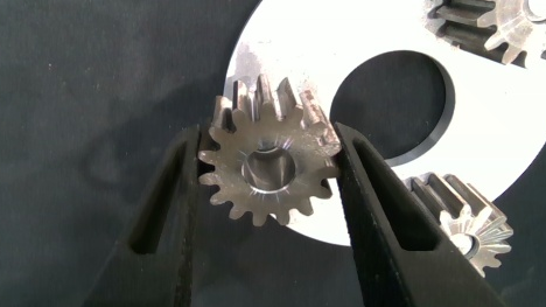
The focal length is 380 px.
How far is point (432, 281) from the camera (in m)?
0.069
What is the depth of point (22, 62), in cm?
15.4
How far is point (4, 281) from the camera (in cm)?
20.6
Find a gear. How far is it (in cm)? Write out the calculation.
Location: (268, 166)
Edges: (209, 132), (338, 175)
Span in pixels = √((338 - 209)² + (175 - 132)²) = 136 px
Real span ≈ 3.8 cm
Depth = focal length × real span / span in pixels = 380 × 3.8 / 136 = 10.6 cm
